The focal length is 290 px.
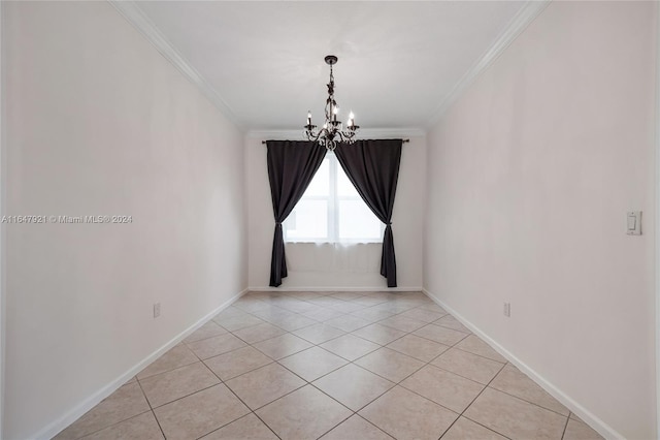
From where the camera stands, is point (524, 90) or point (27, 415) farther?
point (524, 90)

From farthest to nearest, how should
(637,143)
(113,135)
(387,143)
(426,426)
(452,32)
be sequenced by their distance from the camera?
(387,143) → (452,32) → (113,135) → (426,426) → (637,143)

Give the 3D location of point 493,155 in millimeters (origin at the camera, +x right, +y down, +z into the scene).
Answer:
(1465, -578, 2633)

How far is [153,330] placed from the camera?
94.1 inches

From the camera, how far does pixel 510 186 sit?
237 cm

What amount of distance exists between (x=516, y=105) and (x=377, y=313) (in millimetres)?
2644

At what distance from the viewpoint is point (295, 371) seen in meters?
2.25

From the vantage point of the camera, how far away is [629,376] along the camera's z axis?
1.42m

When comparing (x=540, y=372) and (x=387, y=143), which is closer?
(x=540, y=372)

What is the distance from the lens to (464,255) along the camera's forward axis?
129 inches

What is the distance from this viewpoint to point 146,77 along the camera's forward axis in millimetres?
2324

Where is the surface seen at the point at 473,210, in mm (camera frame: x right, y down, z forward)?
(1488, -101, 3037)

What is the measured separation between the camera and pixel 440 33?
2.35m

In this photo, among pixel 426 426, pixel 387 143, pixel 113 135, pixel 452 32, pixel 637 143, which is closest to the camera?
pixel 637 143

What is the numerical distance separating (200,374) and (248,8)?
105 inches

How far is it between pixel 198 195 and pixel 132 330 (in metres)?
1.49

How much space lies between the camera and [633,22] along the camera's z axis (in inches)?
55.1

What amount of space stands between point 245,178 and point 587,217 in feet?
14.1

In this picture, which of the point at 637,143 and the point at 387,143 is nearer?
the point at 637,143

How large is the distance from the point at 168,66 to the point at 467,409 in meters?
3.48

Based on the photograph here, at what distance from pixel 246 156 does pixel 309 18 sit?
3003mm

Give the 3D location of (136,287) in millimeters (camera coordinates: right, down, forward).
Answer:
(-1447, 505, 2197)

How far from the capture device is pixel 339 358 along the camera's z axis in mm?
2453
